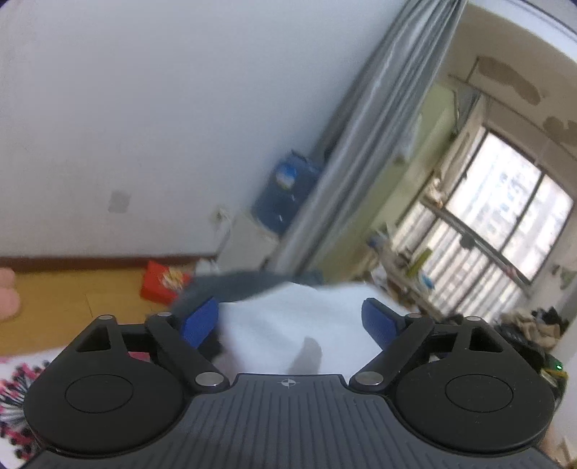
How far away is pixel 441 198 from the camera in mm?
2615

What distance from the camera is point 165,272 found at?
0.986 meters

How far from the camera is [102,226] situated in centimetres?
80.8

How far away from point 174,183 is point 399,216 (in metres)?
1.803

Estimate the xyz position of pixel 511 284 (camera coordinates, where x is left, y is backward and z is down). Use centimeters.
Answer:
(-235.3, -214.2, 51.6)

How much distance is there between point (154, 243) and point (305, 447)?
1.174 meters

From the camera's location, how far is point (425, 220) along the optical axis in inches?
106.64

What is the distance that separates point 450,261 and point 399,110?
2.046 m

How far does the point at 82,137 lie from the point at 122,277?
1.946 ft

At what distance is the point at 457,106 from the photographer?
1496 mm

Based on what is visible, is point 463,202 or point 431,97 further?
point 463,202

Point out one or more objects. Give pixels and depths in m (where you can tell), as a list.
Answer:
- white garment [289,325]
- blue water jug [285,191]
- red box [162,281]: 0.930 m

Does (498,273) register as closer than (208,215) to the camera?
No

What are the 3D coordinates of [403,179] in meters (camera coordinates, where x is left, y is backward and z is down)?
(-0.720, -1.604, -0.366)

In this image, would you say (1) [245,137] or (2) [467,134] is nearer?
(1) [245,137]

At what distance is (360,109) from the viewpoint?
111.7 centimetres

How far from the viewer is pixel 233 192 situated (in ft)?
3.902

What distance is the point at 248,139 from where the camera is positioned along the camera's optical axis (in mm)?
1052
